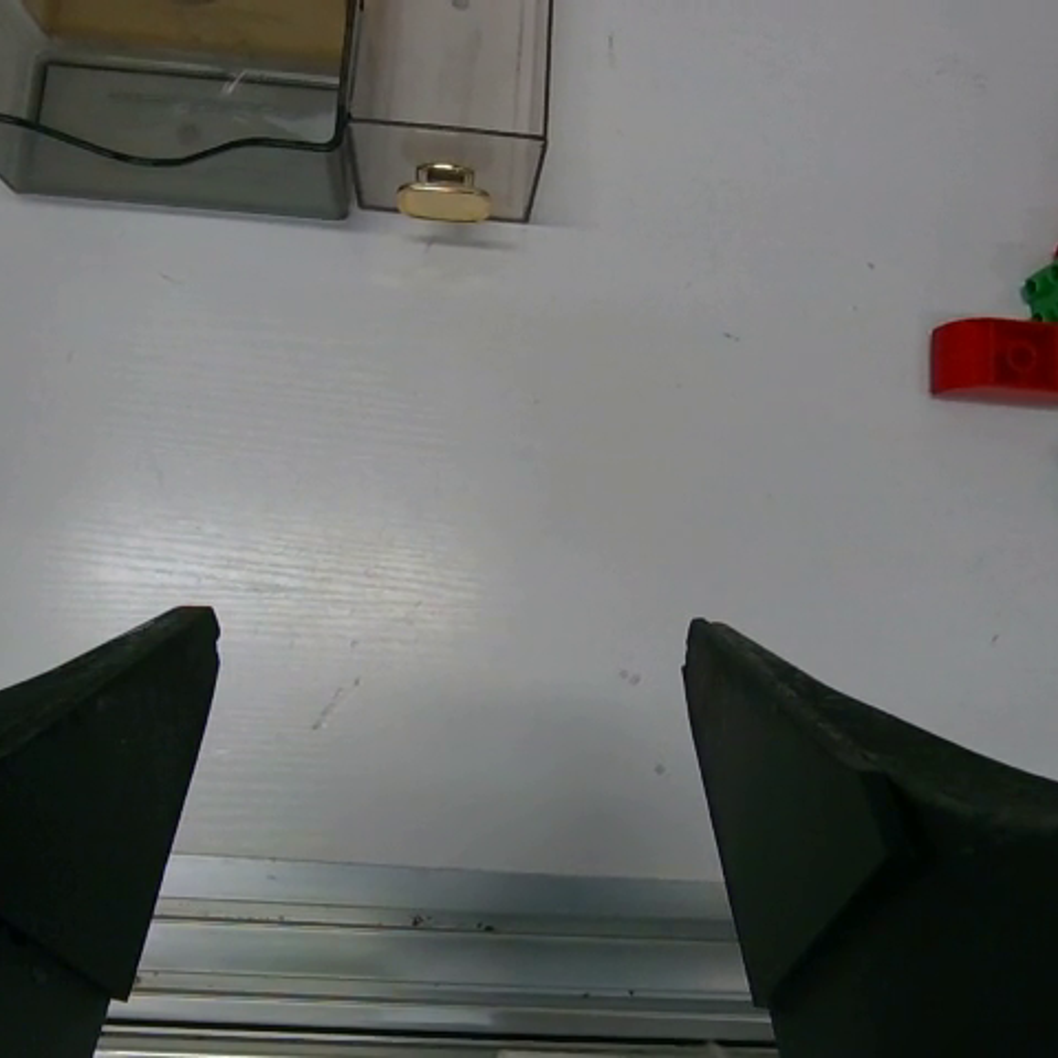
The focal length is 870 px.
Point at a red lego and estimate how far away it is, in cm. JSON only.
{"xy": [997, 362], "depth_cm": 38.3}
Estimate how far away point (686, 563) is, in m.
0.378
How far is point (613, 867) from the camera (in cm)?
35.9
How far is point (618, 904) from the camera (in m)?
0.359
